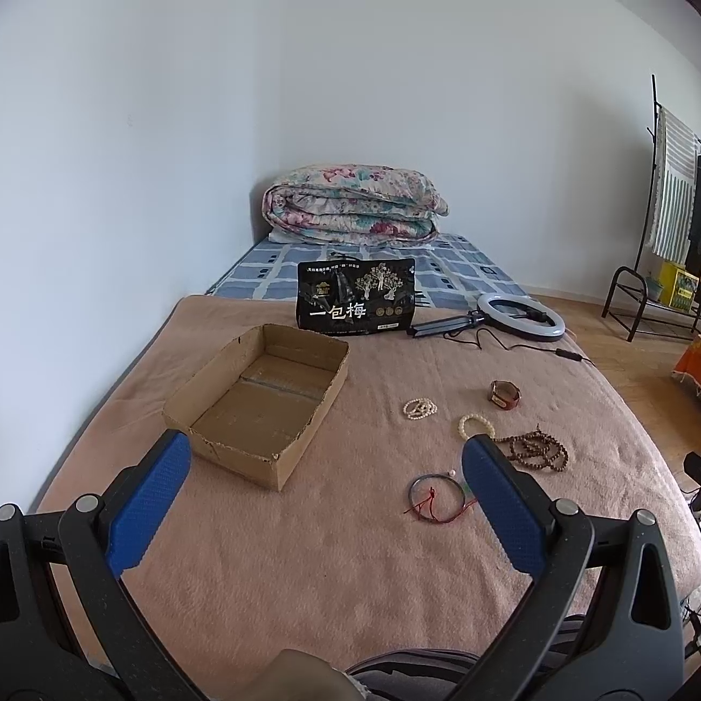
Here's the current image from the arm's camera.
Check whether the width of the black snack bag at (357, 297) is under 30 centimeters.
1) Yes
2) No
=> 1)
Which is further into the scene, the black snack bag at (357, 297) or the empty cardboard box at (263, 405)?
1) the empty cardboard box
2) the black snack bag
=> 2)
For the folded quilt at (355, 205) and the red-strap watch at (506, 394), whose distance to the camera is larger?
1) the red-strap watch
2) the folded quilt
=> 2)
